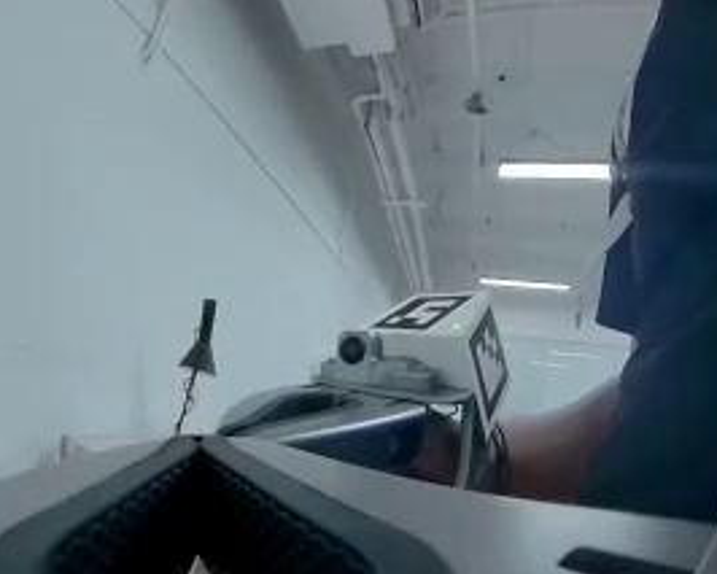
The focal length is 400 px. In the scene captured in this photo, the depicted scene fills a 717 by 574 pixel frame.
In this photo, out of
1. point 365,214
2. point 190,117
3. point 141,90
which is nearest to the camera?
point 141,90

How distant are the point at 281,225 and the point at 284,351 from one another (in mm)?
803

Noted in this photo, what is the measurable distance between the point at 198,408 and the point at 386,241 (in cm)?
370.6

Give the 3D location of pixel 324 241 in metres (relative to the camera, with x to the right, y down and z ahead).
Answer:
(-0.241, -0.340, 3.085)

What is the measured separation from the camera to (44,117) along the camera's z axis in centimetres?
82.0

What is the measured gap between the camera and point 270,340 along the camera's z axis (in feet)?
7.75

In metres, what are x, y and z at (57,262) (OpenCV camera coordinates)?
(-0.839, -0.051, 0.937)

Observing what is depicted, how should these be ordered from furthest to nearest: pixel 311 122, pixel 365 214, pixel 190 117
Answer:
pixel 365 214
pixel 311 122
pixel 190 117

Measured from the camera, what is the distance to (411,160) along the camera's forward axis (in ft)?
10.31

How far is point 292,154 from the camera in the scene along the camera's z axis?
2.45m

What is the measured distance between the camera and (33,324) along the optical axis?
2.883 feet

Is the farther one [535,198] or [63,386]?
[535,198]

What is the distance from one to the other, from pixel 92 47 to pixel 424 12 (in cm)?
163.4

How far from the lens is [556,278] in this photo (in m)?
6.65

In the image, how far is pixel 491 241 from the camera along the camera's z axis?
6130 millimetres

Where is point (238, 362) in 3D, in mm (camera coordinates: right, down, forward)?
(-589, 399, 2029)

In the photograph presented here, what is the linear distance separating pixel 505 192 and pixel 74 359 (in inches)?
193.27

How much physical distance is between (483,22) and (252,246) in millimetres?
2261

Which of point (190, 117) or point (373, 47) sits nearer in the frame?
point (190, 117)

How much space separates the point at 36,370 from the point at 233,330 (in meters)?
1.08

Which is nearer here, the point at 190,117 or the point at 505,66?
the point at 190,117

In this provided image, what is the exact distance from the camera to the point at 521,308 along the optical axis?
6700 mm

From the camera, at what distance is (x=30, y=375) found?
88.1 cm
